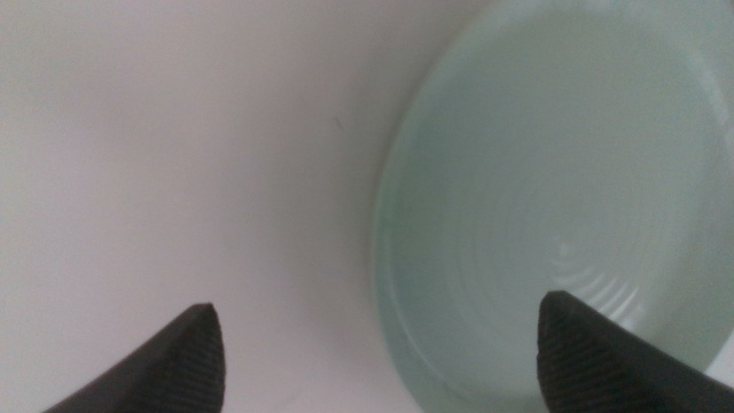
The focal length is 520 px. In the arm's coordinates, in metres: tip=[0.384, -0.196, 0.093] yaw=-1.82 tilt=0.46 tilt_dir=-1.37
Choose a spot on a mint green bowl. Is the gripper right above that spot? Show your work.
Mint green bowl: at (551, 218)
Spot straight below the gripper: (301, 269)
Gap right in the image ≈ 0.099 m
Gap up in the image ≈ 0.010 m
Image right, in the arm's axes = (cos(yaw), sin(yaw)) = (cos(-1.82), sin(-1.82)) = (-0.247, -0.969)
Image up, in the arm's axes = (-sin(yaw), cos(yaw)) = (0.969, -0.247)
Move = gap right × image right + gap up × image up = 0.099 × (-0.247, -0.969) + 0.010 × (0.969, -0.247) = (-0.015, -0.098) m
Target = tip + move = (0.384, -0.196) + (-0.015, -0.098) = (0.369, -0.294) m
Length of the move = √((-0.015)² + (-0.098)²) = 0.099 m
Lined up (within 0.02 m)? 0.099 ≥ 0.02, so no
